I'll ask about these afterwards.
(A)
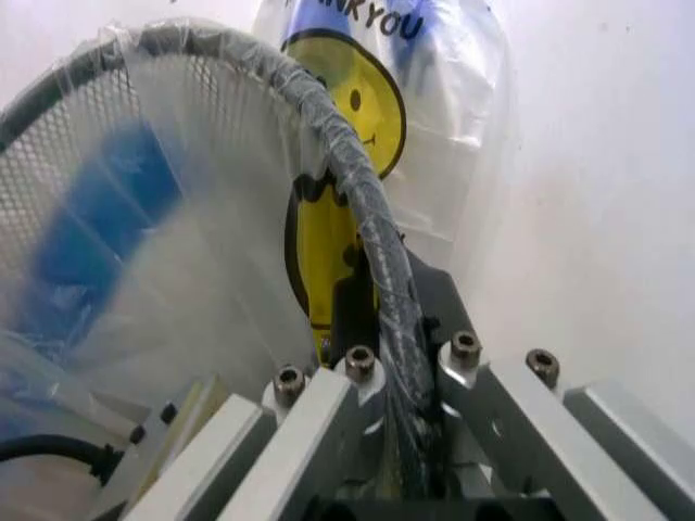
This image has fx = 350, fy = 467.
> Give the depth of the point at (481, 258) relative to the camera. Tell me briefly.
Somewhere near 0.390 meters.
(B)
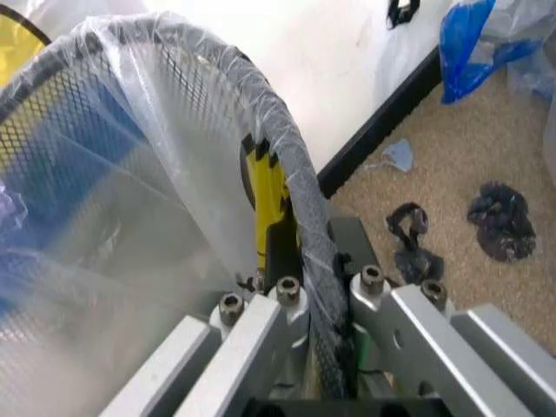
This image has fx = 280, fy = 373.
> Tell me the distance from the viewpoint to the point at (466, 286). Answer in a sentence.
That's 0.355 meters.
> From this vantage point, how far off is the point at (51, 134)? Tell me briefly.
Depth: 0.178 meters.
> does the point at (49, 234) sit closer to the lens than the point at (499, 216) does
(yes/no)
Yes.
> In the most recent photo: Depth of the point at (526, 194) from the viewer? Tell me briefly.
0.361 meters from the camera.
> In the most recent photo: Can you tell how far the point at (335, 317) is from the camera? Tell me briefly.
Estimated at 0.089 meters.
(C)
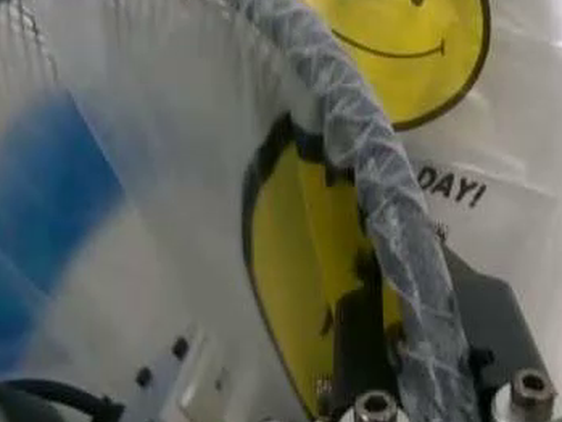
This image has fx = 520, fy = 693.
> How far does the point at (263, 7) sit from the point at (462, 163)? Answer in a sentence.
That's roughly 0.279 meters.
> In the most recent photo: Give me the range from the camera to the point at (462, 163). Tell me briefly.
0.383 meters or so.
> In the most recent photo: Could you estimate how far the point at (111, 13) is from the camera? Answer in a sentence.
It's 0.173 meters away.
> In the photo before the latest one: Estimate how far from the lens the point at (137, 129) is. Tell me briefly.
Somewhere near 0.185 meters.
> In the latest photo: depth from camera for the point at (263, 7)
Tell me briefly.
Somewhere near 0.143 meters.
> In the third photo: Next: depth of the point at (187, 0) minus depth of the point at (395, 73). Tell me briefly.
-0.256 meters, approximately.
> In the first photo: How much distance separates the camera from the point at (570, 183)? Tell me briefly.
Roughly 0.357 meters.
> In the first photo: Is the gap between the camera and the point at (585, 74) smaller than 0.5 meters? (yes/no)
Yes.
